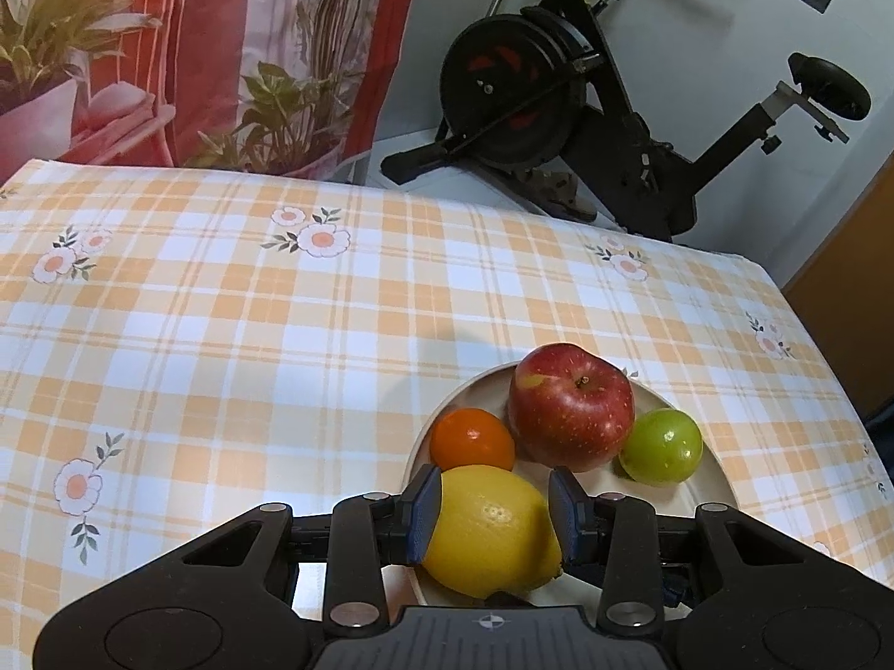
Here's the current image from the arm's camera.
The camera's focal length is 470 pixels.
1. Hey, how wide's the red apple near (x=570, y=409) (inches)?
2.4
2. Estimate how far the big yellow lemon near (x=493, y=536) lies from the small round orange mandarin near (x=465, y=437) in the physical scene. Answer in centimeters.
6.4
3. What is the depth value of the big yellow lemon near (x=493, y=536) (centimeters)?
15.3
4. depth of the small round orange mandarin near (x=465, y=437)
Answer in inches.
8.3
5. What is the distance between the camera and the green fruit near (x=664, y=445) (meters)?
0.237
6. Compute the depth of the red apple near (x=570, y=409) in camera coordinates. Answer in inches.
8.3
